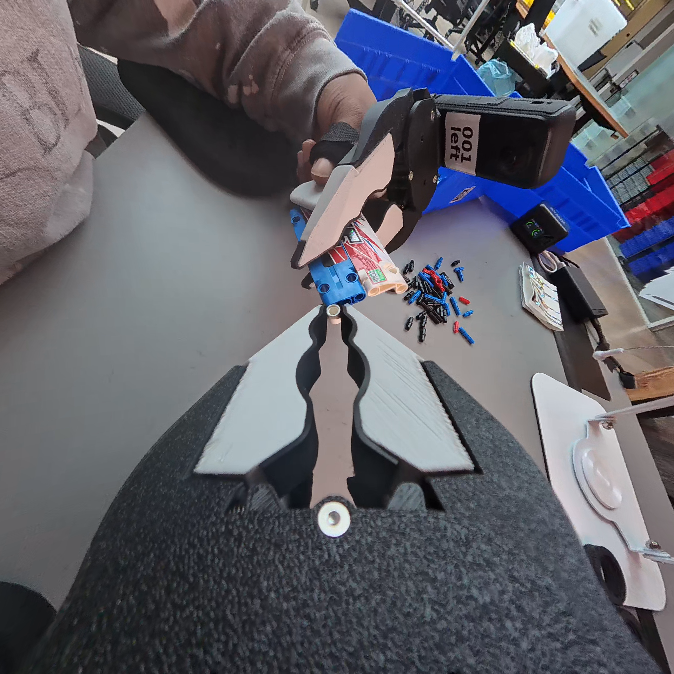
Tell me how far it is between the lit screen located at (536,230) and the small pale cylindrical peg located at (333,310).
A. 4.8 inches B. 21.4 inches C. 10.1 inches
B. 21.4 inches
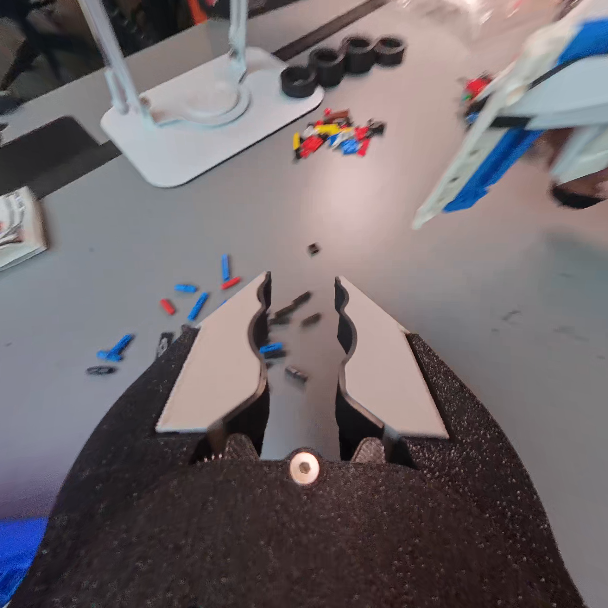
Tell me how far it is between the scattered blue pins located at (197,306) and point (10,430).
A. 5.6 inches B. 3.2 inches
A. 5.6 inches
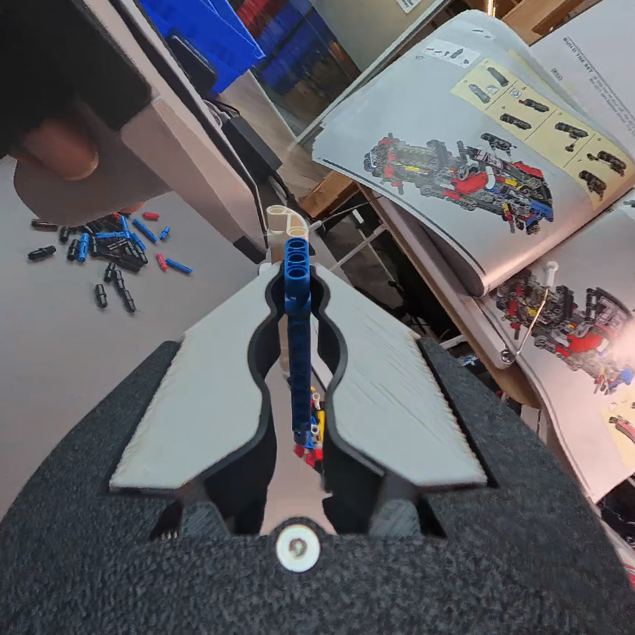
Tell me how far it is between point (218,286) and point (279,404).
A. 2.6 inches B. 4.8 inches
B. 4.8 inches
